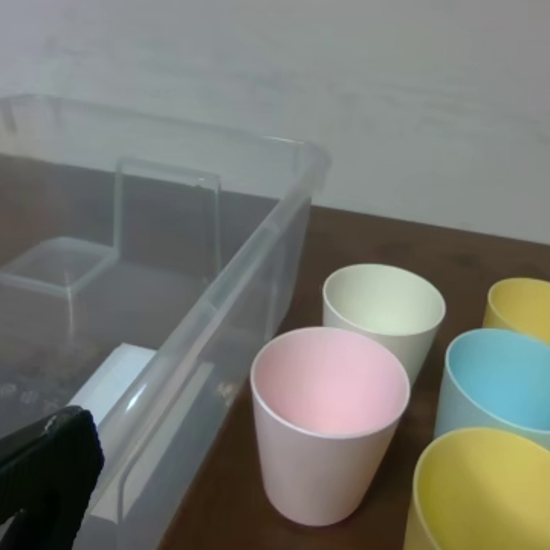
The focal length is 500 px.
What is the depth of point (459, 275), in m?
0.52
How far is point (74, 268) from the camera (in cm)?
42.8
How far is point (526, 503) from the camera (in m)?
0.22
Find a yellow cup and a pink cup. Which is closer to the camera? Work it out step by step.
Yellow cup: pixel (535, 307), depth ≈ 35.1 cm
Pink cup: pixel (330, 388), depth ≈ 28.3 cm
Depths: 28.3 < 35.1
Closer to the camera: pink cup
